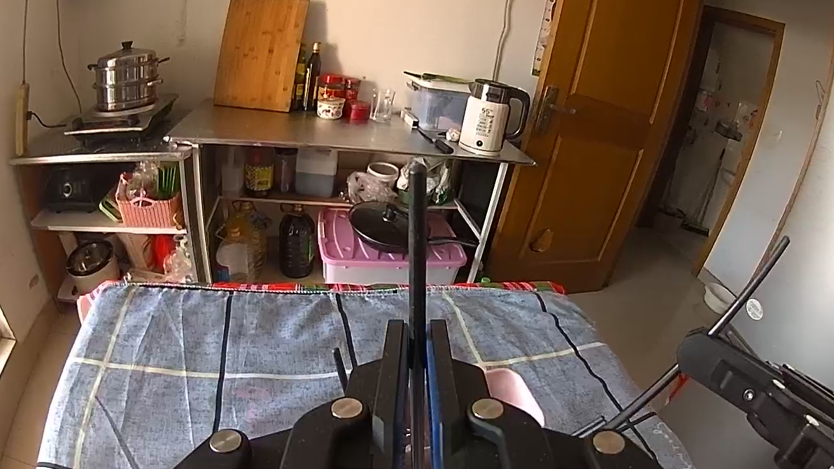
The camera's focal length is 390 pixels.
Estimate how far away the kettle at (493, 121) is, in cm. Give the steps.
Actual size ≈ 24.0 cm
Edge pixels: (488, 155), (501, 83)
Apparent size = √((501 - 488)² + (155 - 83)²) = 73 px
Depth = focal length · actual size / apparent size = 390 · 24.0 / 73 = 128.2 cm
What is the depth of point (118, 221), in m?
1.019
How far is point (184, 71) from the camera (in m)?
1.238
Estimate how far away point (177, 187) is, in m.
1.064
